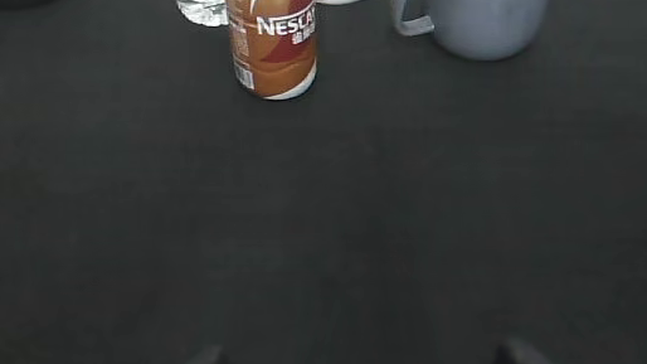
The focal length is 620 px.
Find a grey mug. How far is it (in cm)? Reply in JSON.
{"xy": [477, 13], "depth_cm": 38.9}
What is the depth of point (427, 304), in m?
0.29
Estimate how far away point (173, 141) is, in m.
0.36
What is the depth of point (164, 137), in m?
0.36
